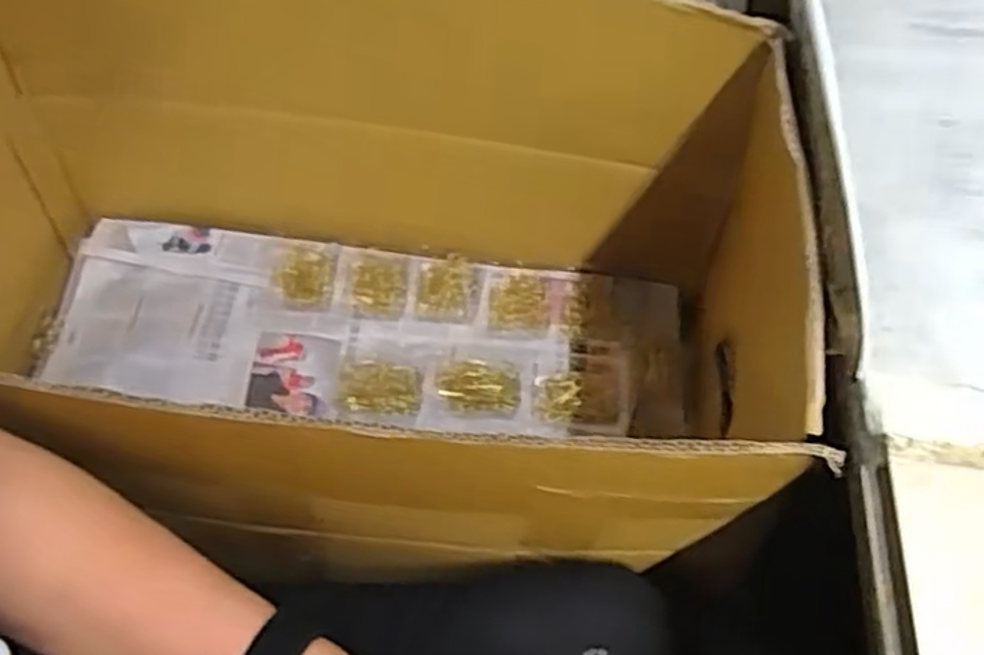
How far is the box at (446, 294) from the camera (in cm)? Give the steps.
Edge pixels: (412, 291), (478, 291)
Actual size ≈ 6.0 cm
Size in the image = 478 − 412 = 66 px
Focal length ≈ 910 px
Distance = focal length × actual size ÷ size in the image = 910 × 6.0 ÷ 66 = 82.7 cm
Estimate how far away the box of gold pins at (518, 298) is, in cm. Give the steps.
Edge pixels: (517, 270), (517, 333)
Actual size ≈ 5.8 cm
Size in the image = 333 − 270 = 63 px
Distance = focal length × actual size ÷ size in the image = 910 × 5.8 ÷ 63 = 83.8 cm
